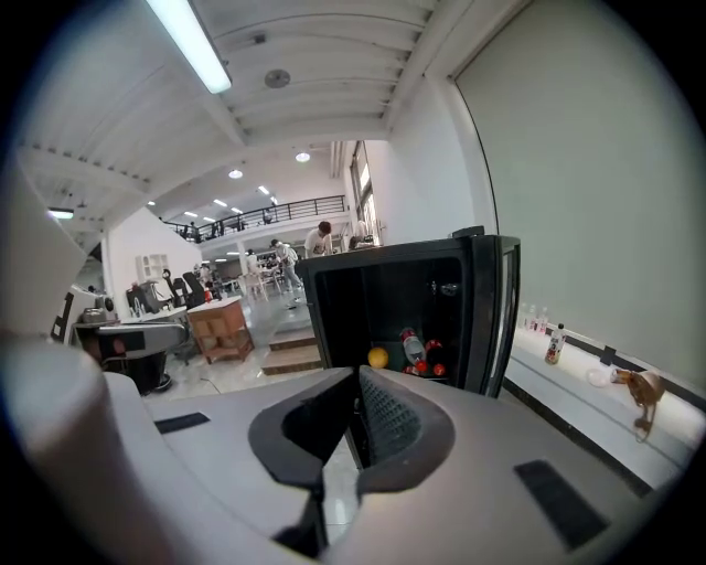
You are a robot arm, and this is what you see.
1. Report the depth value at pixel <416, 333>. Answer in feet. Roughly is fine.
Around 2 ft
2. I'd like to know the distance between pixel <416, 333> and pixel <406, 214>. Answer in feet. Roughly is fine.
Around 7 ft
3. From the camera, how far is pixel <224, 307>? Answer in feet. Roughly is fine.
Around 6 ft
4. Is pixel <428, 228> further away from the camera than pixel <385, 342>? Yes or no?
Yes
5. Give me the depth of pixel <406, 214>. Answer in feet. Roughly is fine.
Around 7 ft
